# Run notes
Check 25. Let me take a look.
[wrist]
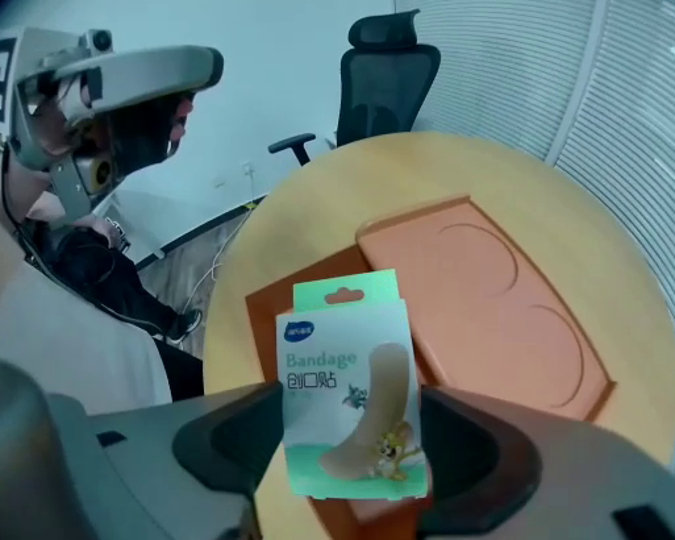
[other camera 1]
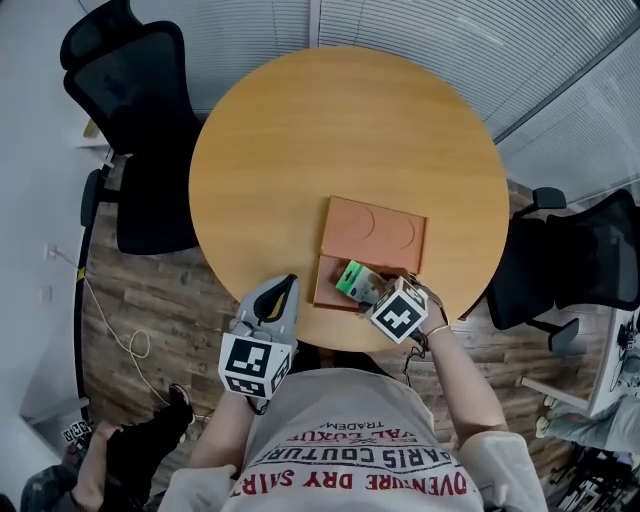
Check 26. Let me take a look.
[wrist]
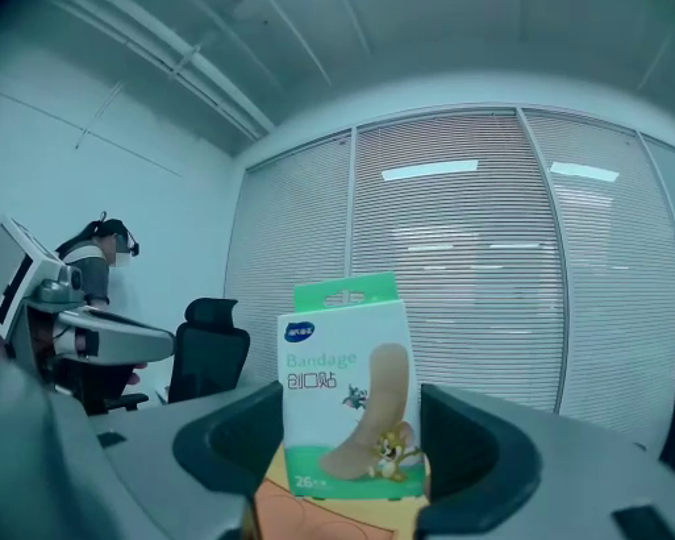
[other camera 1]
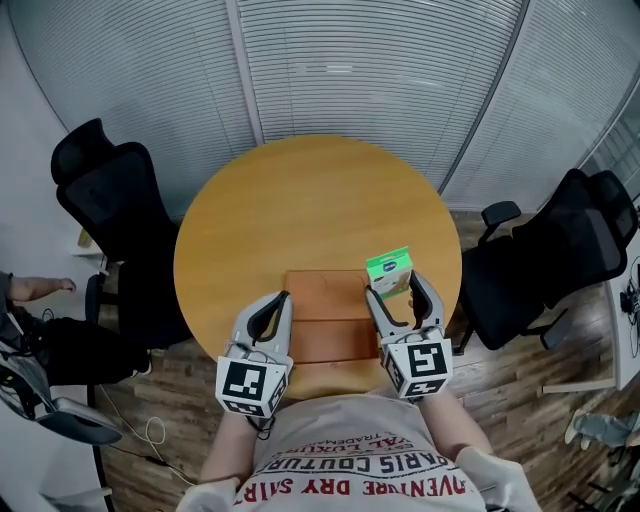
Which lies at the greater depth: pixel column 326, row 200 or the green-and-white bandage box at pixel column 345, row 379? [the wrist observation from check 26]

pixel column 326, row 200

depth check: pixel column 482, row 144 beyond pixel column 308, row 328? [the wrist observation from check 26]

yes

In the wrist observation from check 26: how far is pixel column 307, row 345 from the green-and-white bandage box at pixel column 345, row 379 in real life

23mm

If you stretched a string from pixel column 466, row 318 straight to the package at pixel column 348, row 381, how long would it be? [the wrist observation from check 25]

104mm

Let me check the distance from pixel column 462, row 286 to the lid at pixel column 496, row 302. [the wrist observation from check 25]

31mm

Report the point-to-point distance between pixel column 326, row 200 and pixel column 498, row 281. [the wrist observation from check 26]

1071mm

